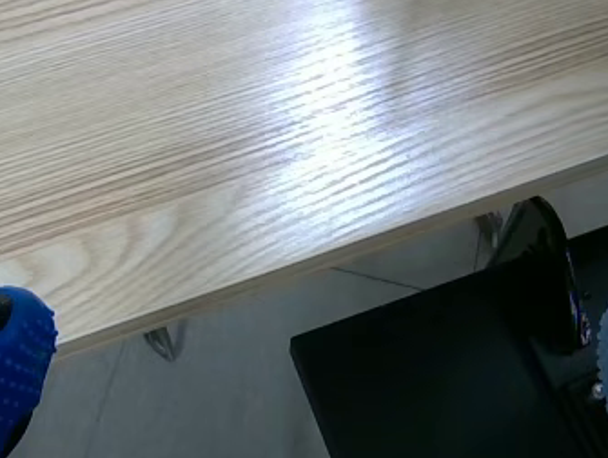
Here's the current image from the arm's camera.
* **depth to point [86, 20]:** 276 mm
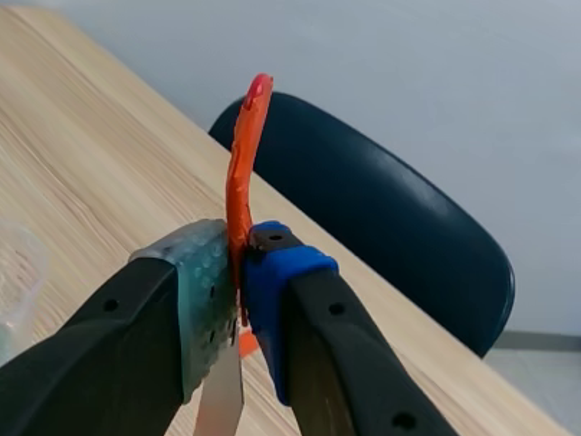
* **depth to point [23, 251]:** 388 mm
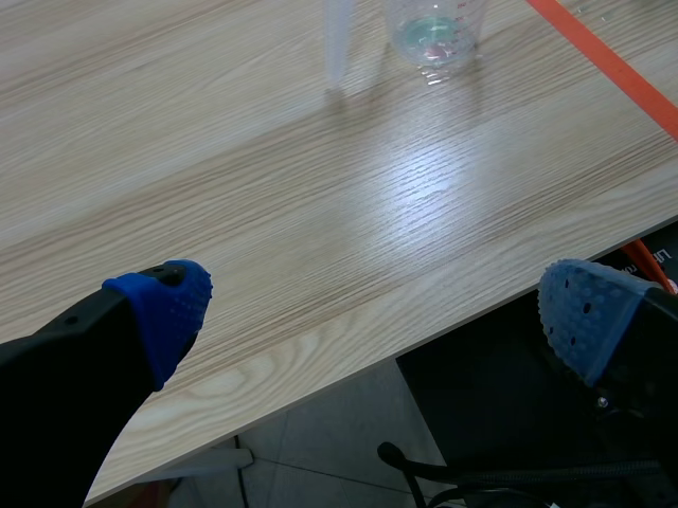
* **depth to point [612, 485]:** 374 mm
